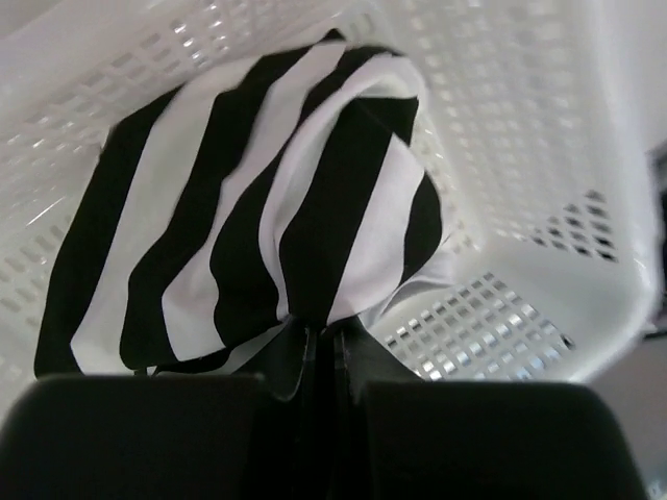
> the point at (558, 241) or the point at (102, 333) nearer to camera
point at (102, 333)
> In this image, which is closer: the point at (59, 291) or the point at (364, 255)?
point at (364, 255)
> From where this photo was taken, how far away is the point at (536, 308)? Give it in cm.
26.0
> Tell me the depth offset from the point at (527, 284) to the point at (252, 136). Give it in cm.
-12.9
